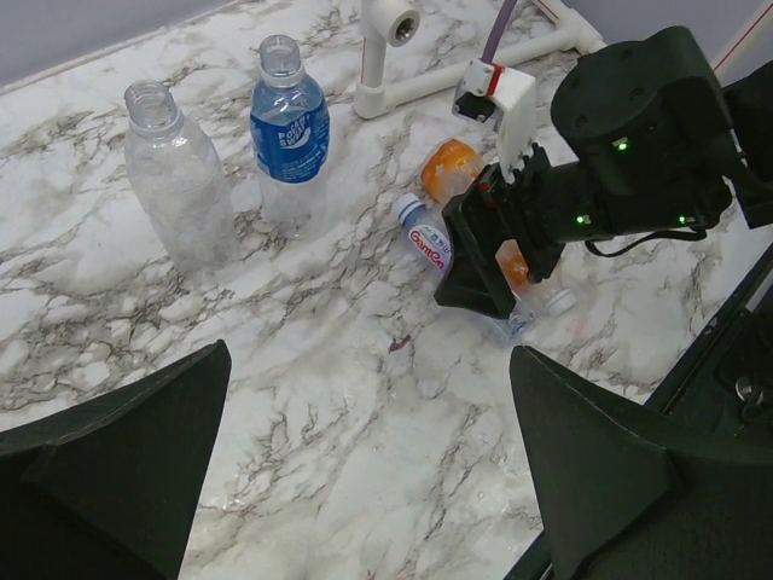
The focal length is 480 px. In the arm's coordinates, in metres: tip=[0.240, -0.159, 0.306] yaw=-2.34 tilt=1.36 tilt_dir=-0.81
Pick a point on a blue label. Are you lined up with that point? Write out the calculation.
Blue label: at (291, 151)
Going straight down, the gripper lands at: (333, 473)
Offset right in the picture: about -0.050 m
Offset up in the picture: about 0.223 m
Picture right, in the arm's axes = (cos(yaw), sin(yaw)) = (cos(-2.34), sin(-2.34)) = (-0.696, -0.718)
Picture up, in the arm's axes = (-sin(yaw), cos(yaw)) = (0.718, -0.696)
Move = offset right * picture right + offset up * picture up = -0.050 * (-0.696, -0.718) + 0.223 * (0.718, -0.696) = (0.195, -0.119) m
Goal = tip + move = (0.240, -0.159) + (0.195, -0.119) = (0.435, -0.278) m
Distance to move = sqrt(0.195^2 + (-0.119)^2) = 0.228 m
Lined up (within 0.02 m)? 0.228 >= 0.02, so no
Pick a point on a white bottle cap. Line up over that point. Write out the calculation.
White bottle cap: at (408, 202)
Going straight down, the gripper lands at: (333, 473)
Offset right in the picture: about 0.063 m
Offset up in the picture: about 0.261 m
Picture right, in the arm's axes = (cos(yaw), sin(yaw)) = (cos(-2.34), sin(-2.34)) = (-0.696, -0.718)
Picture up, in the arm's axes = (-sin(yaw), cos(yaw)) = (0.718, -0.696)
Move = offset right * picture right + offset up * picture up = 0.063 * (-0.696, -0.718) + 0.261 * (0.718, -0.696) = (0.144, -0.227) m
Goal = tip + move = (0.240, -0.159) + (0.144, -0.227) = (0.384, -0.386) m
Distance to move = sqrt(0.144^2 + (-0.227)^2) = 0.269 m
Already lined up (within 0.02 m)? 0.269 >= 0.02, so no
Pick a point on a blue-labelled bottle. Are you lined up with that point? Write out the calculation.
Blue-labelled bottle: at (288, 115)
Going straight down, the gripper lands at: (333, 473)
Offset right in the picture: about -0.053 m
Offset up in the picture: about 0.231 m
Picture right, in the arm's axes = (cos(yaw), sin(yaw)) = (cos(-2.34), sin(-2.34)) = (-0.696, -0.718)
Picture up, in the arm's axes = (-sin(yaw), cos(yaw)) = (0.718, -0.696)
Move = offset right * picture right + offset up * picture up = -0.053 * (-0.696, -0.718) + 0.231 * (0.718, -0.696) = (0.203, -0.123) m
Goal = tip + move = (0.240, -0.159) + (0.203, -0.123) = (0.443, -0.282) m
Distance to move = sqrt(0.203^2 + (-0.123)^2) = 0.237 m
Lined up (within 0.02 m)? 0.237 >= 0.02, so no
